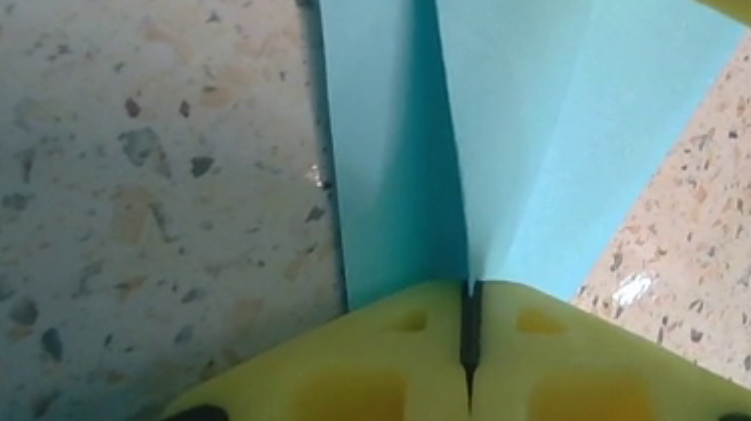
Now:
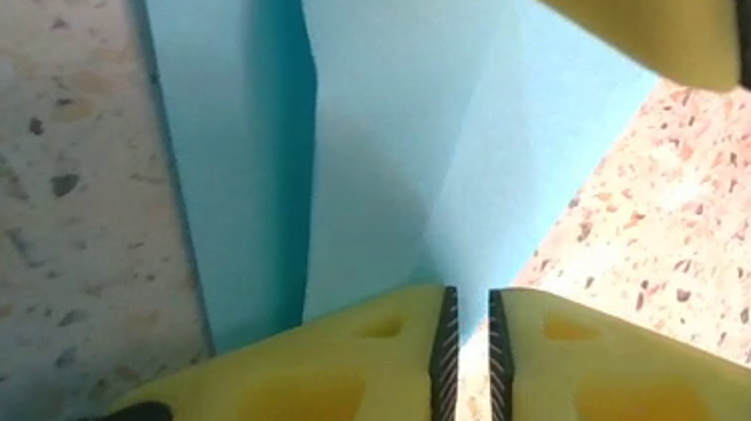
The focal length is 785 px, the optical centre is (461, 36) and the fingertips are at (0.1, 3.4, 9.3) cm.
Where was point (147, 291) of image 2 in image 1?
[257, 277]
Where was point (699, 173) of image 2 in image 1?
[712, 216]
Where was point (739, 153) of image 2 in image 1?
[745, 200]
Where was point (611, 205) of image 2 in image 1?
[639, 238]
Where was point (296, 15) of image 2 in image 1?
[430, 27]
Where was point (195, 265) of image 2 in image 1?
[306, 253]
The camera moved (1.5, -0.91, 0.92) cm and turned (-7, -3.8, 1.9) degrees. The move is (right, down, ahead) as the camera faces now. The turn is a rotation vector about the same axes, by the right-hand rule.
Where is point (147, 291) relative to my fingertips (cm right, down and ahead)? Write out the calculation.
Same point in image 1: (257, 277)
Lens distortion: small
Corrected for the turn = (257, 277) rotated by (7, 3.8, -1.9) degrees = (323, 178)
Disparity in x = 323 - 147 = 176 px
Pixels from centre = 323 - 461 = -138 px
Depth = (focal length × move right - pixels from centre × move ahead) / disparity = (785 × 1.5 - (-138) × 0.92) / 176 = (1177.5 - (-126.96)) / 176 = 1304.46 / 176 = 7.4 cm
Right of the camera = (x - centre x) × depth / focal length = (147 - 461) × 7.4 / 785 = -3.0 cm
Down from the camera = (y - centre y) × depth / focal length = (291 - 36) × 7.4 / 785 = 2.4 cm
From the fingertips = (right, down, depth) - fingertips = (-3.0, 2.4, 7.4) - (0.1, 3.4, 9.3) = (-3.1, -1.0, -1.9) cm
If I closed now, would that point be between the fingertips? maybe
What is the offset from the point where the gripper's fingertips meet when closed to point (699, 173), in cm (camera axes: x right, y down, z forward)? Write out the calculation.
Same point in image 1: (712, 216)
Lens distortion: small
Corrected for the turn = (712, 216) rotated by (7, 3.8, -1.9) degrees = (769, 111)
Disparity in x = 769 - 699 = 70 px
Pixels from centre = 769 - 461 = 308 px
Depth = (focal length × move right - pixels from centre × move ahead) / disparity = (785 × 1.5 - 308 × 0.92) / 70 = (1177.5 - 283.36) / 70 = 894.14 / 70 = 12.8 cm
Right of the camera = (x - centre x) × depth / focal length = (699 - 461) × 12.8 / 785 = 3.9 cm
Down from the camera = (y - centre y) × depth / focal length = (173 - 36) × 12.8 / 785 = 2.2 cm
From the fingertips = (right, down, depth) - fingertips = (3.9, 2.2, 12.8) - (0.1, 3.4, 9.3) = (3.8, -1.2, 3.5) cm
If I closed now, would that point be between the fingertips? no
